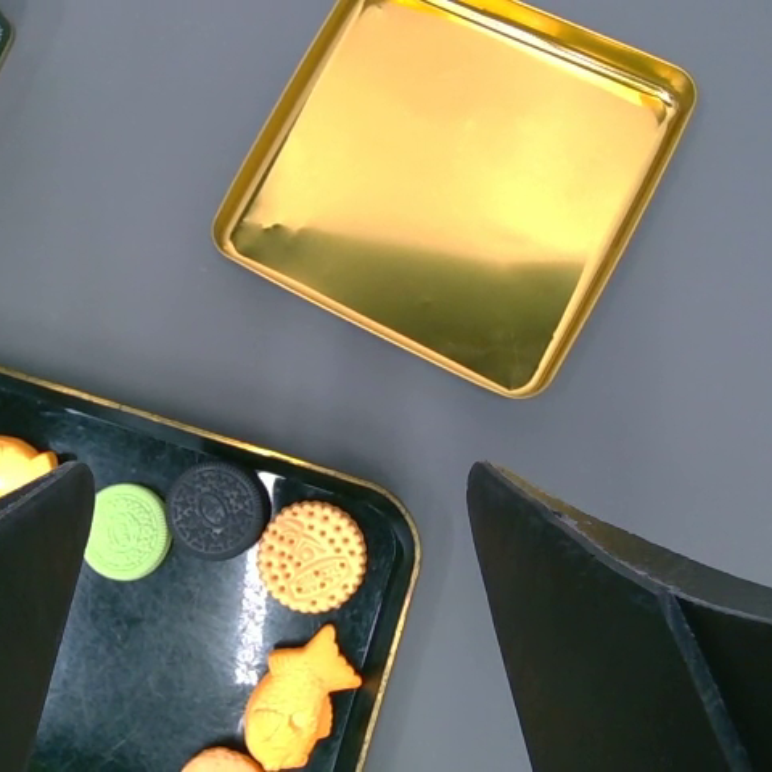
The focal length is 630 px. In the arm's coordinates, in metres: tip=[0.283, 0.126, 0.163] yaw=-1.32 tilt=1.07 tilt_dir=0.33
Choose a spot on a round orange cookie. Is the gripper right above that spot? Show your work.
Round orange cookie: at (314, 546)
Going straight down, the gripper lands at: (326, 494)
Gap right in the picture: about -0.005 m
Gap up in the picture: about -0.023 m
Picture right, in the arm's axes = (cos(yaw), sin(yaw)) = (cos(-1.32), sin(-1.32)) = (0.248, -0.969)
Picture up, in the arm's axes = (-sin(yaw), cos(yaw)) = (0.969, 0.248)
Move = gap right * picture right + gap up * picture up = -0.005 * (0.248, -0.969) + (-0.023) * (0.969, 0.248) = (-0.024, -0.001) m
Target = tip + move = (0.283, 0.126) + (-0.024, -0.001) = (0.259, 0.125) m
Distance to move = sqrt((-0.024)^2 + (-0.001)^2) = 0.024 m
Lined up (within 0.02 m)? 0.024 >= 0.02, so no
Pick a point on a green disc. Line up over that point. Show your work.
Green disc: at (127, 546)
Going straight down, the gripper lands at: (326, 494)
Gap right in the picture: about -0.091 m
Gap up in the picture: about -0.023 m
Picture right, in the arm's axes = (cos(yaw), sin(yaw)) = (cos(-1.32), sin(-1.32)) = (0.248, -0.969)
Picture up, in the arm's axes = (-sin(yaw), cos(yaw)) = (0.969, 0.248)
Move = gap right * picture right + gap up * picture up = -0.091 * (0.248, -0.969) + (-0.023) * (0.969, 0.248) = (-0.045, 0.082) m
Target = tip + move = (0.283, 0.126) + (-0.045, 0.082) = (0.238, 0.208) m
Distance to move = sqrt((-0.045)^2 + 0.082^2) = 0.094 m
Lined up already (within 0.02 m)? 0.094 >= 0.02, so no
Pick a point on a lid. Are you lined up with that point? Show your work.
Lid: at (446, 180)
Going straight down, the gripper lands at: (326, 494)
Gap right in the picture: about 0.059 m
Gap up in the picture: about 0.149 m
Picture right, in the arm's axes = (cos(yaw), sin(yaw)) = (cos(-1.32), sin(-1.32)) = (0.248, -0.969)
Picture up, in the arm's axes = (-sin(yaw), cos(yaw)) = (0.969, 0.248)
Move = gap right * picture right + gap up * picture up = 0.059 * (0.248, -0.969) + 0.149 * (0.969, 0.248) = (0.159, -0.020) m
Target = tip + move = (0.283, 0.126) + (0.159, -0.020) = (0.442, 0.106) m
Distance to move = sqrt(0.159^2 + (-0.020)^2) = 0.160 m
Lined up (within 0.02 m)? 0.160 >= 0.02, so no
